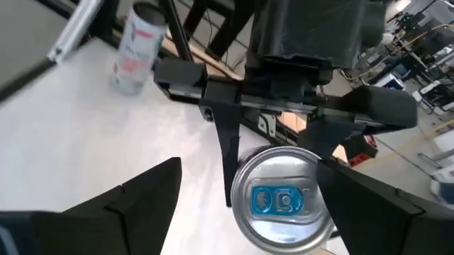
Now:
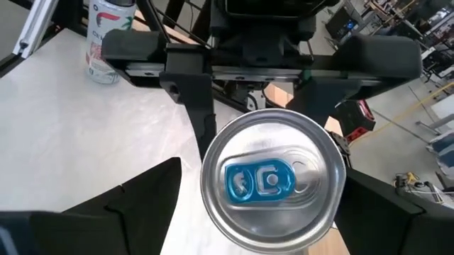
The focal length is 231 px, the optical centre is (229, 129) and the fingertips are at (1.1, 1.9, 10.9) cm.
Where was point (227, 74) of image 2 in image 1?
[252, 102]
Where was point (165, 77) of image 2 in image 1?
[204, 102]
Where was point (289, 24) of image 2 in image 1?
[312, 72]
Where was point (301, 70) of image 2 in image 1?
[315, 107]
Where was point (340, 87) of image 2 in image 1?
[347, 127]
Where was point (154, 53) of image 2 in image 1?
[197, 81]
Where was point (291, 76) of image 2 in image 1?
[306, 111]
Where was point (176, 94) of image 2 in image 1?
[209, 115]
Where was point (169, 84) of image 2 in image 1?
[205, 108]
